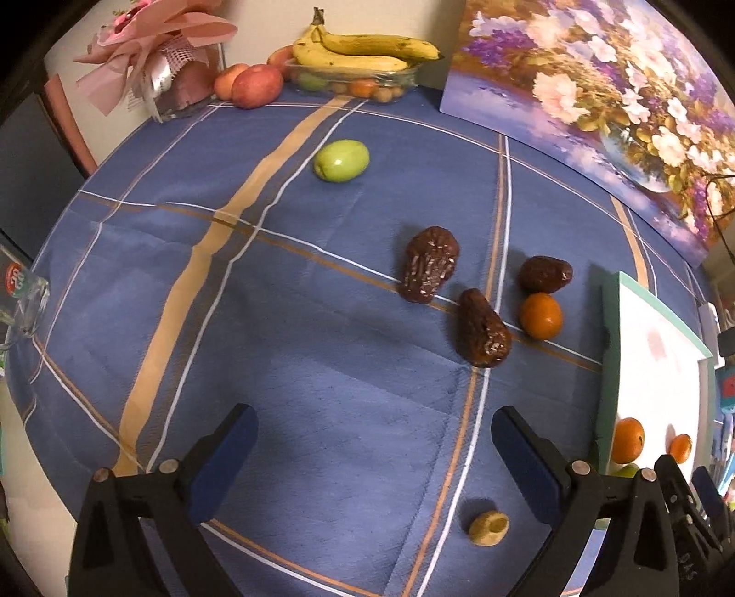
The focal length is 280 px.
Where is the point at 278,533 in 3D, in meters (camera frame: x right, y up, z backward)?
(-0.059, -0.133, -0.133)

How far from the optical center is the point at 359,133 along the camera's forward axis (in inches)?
10.32

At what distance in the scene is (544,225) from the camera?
232mm

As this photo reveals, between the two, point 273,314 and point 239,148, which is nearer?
point 273,314

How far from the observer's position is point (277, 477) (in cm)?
14.7

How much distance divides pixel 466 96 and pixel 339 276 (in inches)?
12.50

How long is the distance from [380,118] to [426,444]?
0.348 meters

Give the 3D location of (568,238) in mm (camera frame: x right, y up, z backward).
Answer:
(204, 88, -230)

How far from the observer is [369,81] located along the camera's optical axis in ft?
0.904

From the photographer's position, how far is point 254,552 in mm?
125

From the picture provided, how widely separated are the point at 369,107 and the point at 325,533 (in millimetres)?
441

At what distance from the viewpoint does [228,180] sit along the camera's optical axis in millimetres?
228

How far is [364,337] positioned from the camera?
18.3 centimetres

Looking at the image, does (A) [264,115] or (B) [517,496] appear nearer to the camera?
(B) [517,496]

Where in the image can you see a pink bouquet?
[149,46]

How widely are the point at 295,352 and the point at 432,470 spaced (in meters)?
0.116

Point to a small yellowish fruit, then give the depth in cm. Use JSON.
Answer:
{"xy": [489, 528], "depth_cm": 12.6}

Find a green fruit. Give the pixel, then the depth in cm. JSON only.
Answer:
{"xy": [342, 160], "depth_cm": 20.9}

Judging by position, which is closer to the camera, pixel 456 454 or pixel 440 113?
pixel 456 454

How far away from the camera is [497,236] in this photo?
0.221m

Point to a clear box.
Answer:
[344,80]
